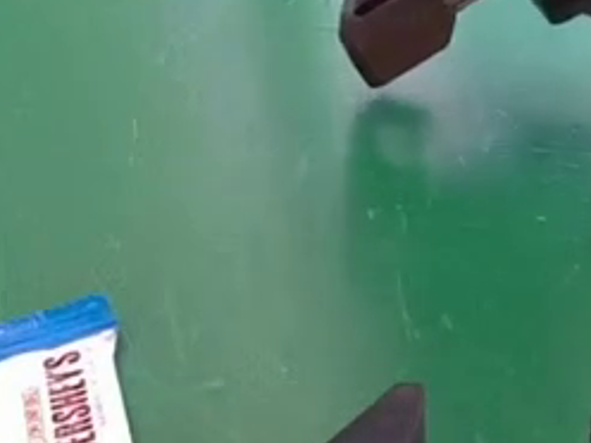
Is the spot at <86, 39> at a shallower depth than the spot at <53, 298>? No.
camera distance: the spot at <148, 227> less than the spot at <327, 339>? No.
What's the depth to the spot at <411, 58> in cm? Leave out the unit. 23.0
